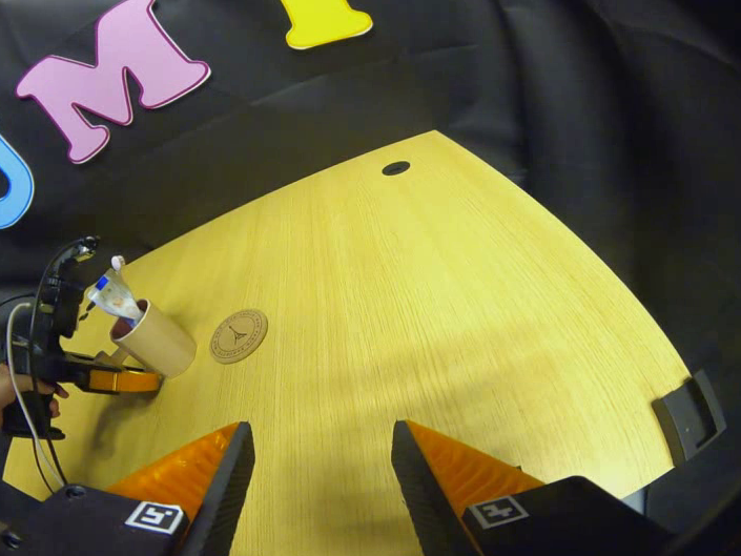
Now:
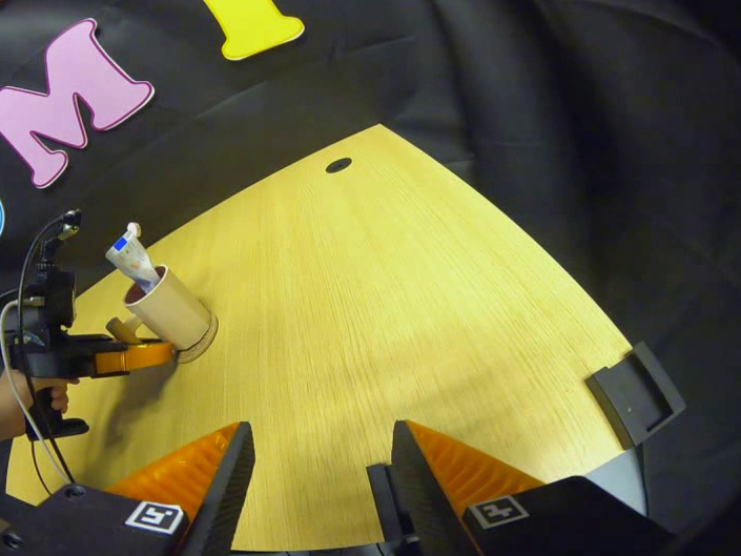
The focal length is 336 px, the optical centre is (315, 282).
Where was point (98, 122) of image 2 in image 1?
[146, 99]
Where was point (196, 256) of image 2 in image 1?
[239, 246]
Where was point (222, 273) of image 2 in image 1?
[266, 267]
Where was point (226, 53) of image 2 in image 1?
[290, 40]
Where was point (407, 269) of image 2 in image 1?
[480, 281]
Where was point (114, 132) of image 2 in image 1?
[162, 111]
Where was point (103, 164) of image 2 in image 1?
[147, 144]
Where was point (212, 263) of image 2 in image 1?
[257, 254]
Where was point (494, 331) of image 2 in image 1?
[570, 351]
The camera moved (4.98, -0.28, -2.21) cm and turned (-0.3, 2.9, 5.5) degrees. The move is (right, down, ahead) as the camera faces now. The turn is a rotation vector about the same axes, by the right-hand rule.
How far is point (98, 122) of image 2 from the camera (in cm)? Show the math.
Match in image 1: (146, 99)
Lens distortion: too large to triangulate
Depth by eye ≈ 50.5 cm
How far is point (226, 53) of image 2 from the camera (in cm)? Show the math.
Match in image 1: (290, 40)
Lens distortion: too large to triangulate
Depth by eye ≈ 47.0 cm
